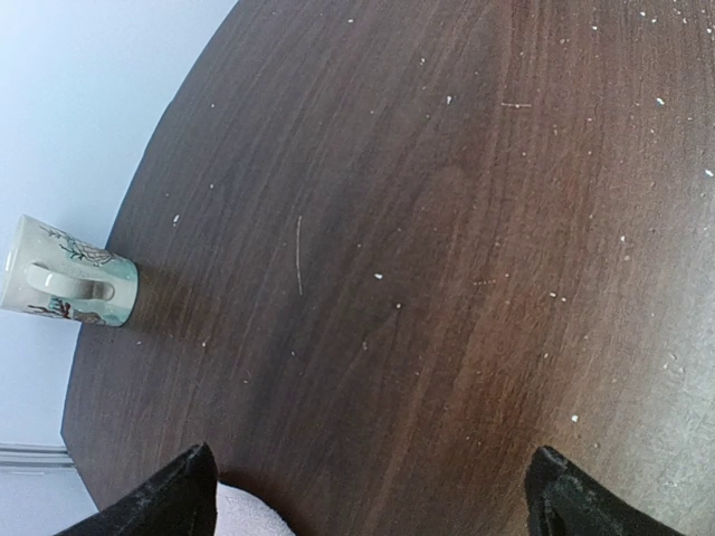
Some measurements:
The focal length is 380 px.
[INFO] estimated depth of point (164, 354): 29.1cm
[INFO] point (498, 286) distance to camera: 17.6cm
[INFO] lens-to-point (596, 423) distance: 13.7cm
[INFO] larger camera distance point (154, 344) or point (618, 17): point (154, 344)
